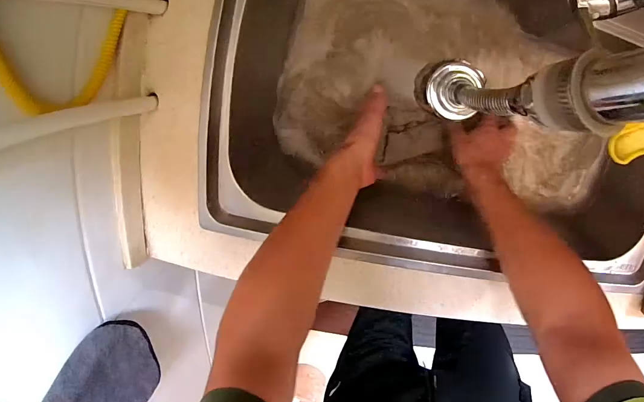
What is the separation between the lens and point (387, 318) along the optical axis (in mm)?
691

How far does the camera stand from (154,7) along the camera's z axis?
1.361 feet

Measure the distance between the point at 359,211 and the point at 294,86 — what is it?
0.232 metres

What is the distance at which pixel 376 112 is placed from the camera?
1.499ft

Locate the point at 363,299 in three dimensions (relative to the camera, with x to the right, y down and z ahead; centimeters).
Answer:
(5.6, 13.9, 51.2)

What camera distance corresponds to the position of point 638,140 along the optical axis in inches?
3.92

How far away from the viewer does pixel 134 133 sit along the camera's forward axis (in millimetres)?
477

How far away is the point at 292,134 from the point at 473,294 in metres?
0.385

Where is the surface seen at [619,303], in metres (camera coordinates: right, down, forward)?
(0.432, 0.160, 0.405)

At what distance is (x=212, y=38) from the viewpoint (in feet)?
1.334

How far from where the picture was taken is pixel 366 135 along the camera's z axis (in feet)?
1.499

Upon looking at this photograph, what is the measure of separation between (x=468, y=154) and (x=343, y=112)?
0.236 meters

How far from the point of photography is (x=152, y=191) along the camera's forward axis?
0.507m

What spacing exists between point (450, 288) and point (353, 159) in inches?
8.41

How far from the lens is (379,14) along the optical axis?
0.533 m

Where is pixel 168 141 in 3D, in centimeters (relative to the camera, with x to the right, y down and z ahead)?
(-21.5, -7.8, 47.5)
